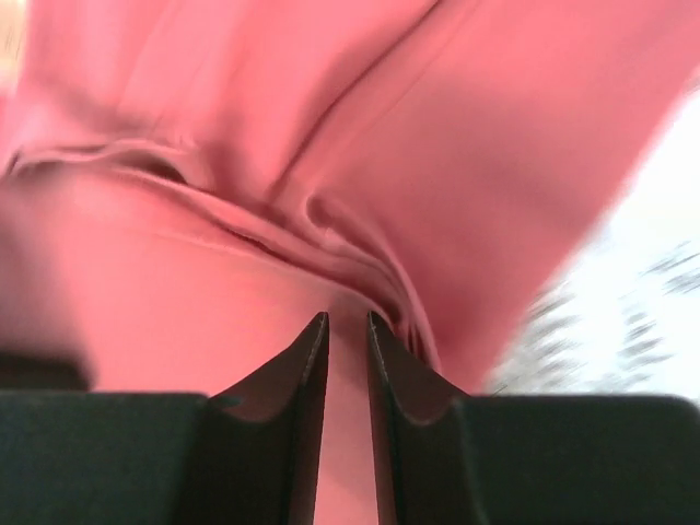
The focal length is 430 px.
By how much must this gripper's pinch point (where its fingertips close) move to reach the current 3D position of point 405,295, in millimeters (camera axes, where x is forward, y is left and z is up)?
(21, -23, 8)

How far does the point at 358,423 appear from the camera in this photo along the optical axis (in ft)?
0.62

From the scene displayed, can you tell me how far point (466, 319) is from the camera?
16.8cm

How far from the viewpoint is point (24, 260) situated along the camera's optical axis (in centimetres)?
22.3

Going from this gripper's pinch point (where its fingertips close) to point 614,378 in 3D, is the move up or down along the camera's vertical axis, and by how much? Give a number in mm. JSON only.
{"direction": "down", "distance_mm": 19}

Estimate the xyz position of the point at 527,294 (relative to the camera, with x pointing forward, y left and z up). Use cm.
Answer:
(16.0, -6.6, -1.0)

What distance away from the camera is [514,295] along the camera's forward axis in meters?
0.16

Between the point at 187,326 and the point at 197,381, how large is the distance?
28 millimetres

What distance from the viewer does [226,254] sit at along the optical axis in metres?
0.20

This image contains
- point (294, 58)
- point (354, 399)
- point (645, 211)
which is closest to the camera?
point (645, 211)

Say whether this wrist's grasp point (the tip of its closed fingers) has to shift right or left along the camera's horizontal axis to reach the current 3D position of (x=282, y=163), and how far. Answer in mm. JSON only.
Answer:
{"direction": "left", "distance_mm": 26}

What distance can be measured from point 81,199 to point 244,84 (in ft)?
0.34

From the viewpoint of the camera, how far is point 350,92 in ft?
0.53

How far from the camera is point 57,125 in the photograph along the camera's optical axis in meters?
0.20

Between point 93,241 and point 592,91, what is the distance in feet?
0.74

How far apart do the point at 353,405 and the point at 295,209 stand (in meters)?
0.09

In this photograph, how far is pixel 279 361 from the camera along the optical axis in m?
0.10

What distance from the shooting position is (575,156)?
146 millimetres

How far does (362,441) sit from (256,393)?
124mm

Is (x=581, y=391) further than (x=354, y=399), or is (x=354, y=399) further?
(x=354, y=399)

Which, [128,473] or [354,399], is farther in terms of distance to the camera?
[354,399]

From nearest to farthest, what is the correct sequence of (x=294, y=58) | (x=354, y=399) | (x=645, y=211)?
(x=645, y=211)
(x=294, y=58)
(x=354, y=399)

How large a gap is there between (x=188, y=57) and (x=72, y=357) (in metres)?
0.17

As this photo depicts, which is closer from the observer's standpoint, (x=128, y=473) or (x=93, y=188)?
(x=128, y=473)

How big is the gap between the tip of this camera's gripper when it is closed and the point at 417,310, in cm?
3.5

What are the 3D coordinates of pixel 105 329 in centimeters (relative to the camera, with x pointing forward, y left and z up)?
(22.3, 12.8, -3.3)

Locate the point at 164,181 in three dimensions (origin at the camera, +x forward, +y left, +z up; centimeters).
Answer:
(18.7, 8.1, 3.8)
